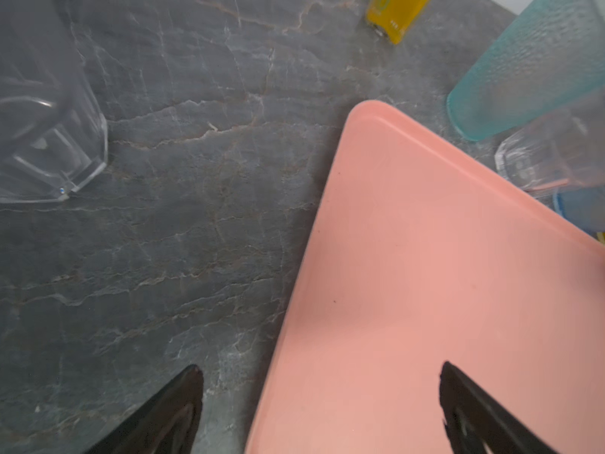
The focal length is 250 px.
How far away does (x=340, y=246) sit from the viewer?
0.18 metres

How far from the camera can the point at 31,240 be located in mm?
137

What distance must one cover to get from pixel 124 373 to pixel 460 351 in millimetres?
225

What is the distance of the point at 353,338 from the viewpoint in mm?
169

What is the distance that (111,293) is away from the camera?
141 mm

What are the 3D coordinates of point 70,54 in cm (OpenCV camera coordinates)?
(-13.3, -9.3, 16.0)

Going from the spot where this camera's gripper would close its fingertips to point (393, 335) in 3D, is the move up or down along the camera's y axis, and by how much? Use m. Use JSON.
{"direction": "down", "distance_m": 0.021}

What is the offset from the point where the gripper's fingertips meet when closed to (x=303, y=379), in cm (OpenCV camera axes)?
(-0.6, 3.5, 6.1)

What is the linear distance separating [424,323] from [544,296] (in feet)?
0.51

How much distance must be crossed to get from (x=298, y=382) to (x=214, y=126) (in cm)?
16.2

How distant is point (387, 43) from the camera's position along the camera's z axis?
9.60 inches

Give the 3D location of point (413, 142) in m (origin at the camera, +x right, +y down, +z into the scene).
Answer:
(0.102, -0.072, 0.224)

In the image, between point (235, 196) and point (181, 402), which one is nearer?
point (181, 402)

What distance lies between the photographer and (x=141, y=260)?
147 mm

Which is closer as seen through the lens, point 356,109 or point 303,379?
point 303,379

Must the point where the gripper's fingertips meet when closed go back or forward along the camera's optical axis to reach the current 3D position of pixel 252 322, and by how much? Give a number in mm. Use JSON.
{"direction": "forward", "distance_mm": 62}

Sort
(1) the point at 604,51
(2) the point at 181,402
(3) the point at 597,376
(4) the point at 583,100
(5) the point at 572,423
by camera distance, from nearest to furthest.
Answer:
1. (2) the point at 181,402
2. (1) the point at 604,51
3. (4) the point at 583,100
4. (5) the point at 572,423
5. (3) the point at 597,376

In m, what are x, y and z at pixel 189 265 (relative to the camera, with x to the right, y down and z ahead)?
(-0.064, 0.021, 0.153)

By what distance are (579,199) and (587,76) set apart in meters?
0.16

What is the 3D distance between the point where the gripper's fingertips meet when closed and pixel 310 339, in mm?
69

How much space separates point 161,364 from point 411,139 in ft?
0.79

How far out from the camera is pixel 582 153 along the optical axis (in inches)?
7.47

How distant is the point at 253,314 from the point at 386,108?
18.3 centimetres

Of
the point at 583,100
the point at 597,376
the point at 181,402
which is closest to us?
the point at 181,402

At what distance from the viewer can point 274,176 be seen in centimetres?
18.0

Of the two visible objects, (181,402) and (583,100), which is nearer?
(181,402)

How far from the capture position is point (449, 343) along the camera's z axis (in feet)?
0.62
